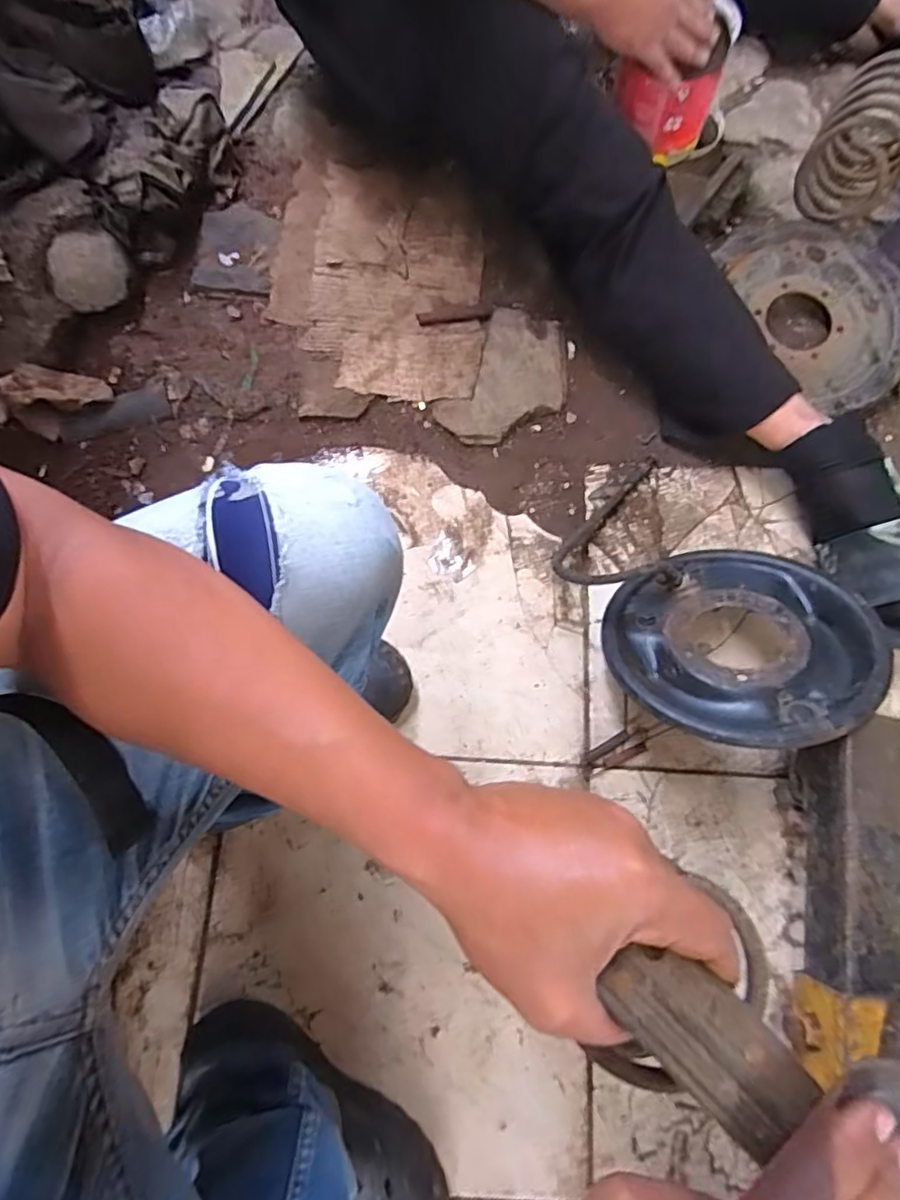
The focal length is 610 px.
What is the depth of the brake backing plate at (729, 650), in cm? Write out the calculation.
Edges: (600, 631), (893, 668)
Actual size ≈ 31.9 cm
Apparent size = √((893 - 600)² + (668 - 631)²) = 295 px
Distance = focal length · actual size / apparent size = 610 · 31.9 / 295 = 66.0 cm
